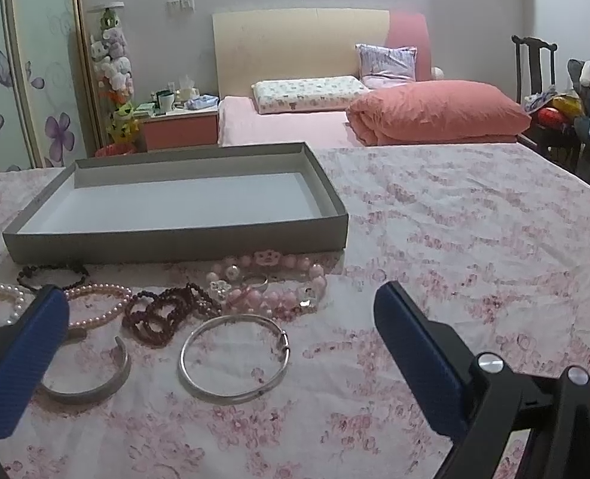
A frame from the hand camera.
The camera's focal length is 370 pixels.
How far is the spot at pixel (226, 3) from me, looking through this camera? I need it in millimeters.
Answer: 1919 millimeters
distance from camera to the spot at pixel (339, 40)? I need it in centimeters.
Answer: 209.9 centimeters
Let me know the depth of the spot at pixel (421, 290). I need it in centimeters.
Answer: 27.7 centimeters
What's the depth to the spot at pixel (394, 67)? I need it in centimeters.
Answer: 212.1 centimeters
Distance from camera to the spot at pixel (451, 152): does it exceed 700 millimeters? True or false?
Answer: false
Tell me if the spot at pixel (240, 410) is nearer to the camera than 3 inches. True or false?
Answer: false
